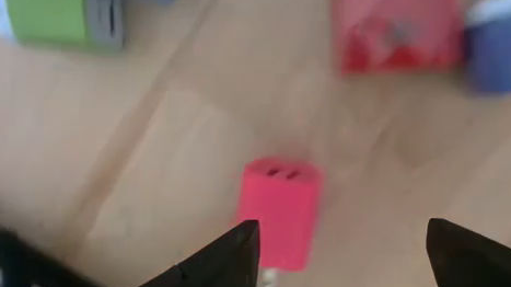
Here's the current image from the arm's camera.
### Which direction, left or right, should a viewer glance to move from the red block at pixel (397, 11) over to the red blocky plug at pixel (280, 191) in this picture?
Left.

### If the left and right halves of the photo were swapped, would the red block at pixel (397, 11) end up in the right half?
No.

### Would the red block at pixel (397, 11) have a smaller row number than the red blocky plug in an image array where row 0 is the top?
Yes.

